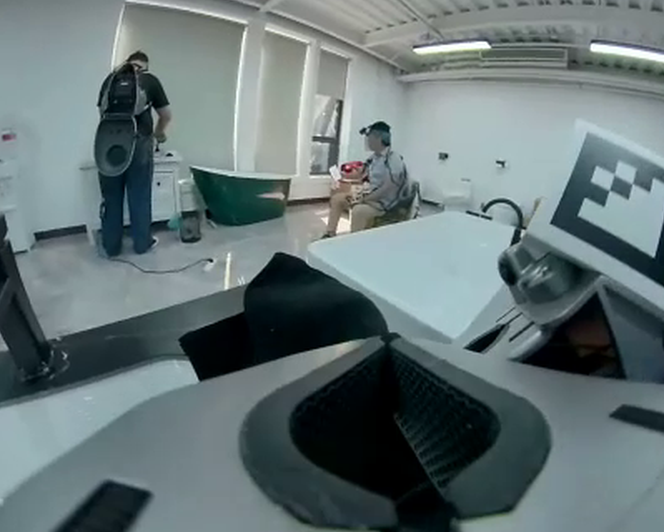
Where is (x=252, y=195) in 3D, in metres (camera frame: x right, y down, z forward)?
(-0.962, -0.808, 2.902)

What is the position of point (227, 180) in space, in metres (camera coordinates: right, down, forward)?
(-1.165, -0.889, 2.607)

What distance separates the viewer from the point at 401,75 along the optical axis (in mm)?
3919

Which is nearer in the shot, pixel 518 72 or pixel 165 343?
pixel 165 343

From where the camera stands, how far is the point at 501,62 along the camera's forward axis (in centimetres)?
238.8

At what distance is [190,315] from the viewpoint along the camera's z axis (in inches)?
15.09

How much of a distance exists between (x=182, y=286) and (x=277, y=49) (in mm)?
3309

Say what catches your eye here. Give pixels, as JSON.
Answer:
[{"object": "bag", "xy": [280, 308]}]

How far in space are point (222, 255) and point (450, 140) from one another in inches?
165.99

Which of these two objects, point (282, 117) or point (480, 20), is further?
point (282, 117)

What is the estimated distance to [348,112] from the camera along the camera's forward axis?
12.627 feet

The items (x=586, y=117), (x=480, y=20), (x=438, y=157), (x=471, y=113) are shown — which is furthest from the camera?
(x=438, y=157)

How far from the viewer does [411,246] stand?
116.9 cm

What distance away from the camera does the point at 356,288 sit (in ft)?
2.860

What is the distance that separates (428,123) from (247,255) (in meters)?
4.192

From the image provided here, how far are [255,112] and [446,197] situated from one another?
3.293m

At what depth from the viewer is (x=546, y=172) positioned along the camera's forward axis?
2.798 m

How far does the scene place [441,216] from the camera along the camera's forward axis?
171.5 centimetres
